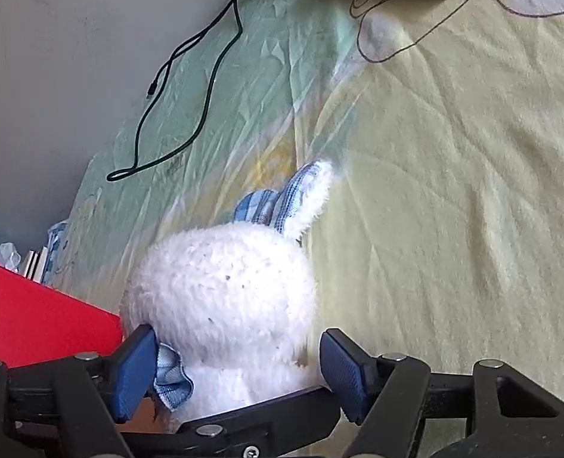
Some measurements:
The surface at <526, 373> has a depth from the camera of 10.9cm.
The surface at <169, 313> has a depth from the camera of 13.1cm.
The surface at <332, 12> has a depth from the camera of 28.9cm.
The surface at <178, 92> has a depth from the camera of 50.4cm.
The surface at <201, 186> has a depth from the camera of 32.9cm.
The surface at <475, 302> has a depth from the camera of 13.2cm.
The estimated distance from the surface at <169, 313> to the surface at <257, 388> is 3.5cm.
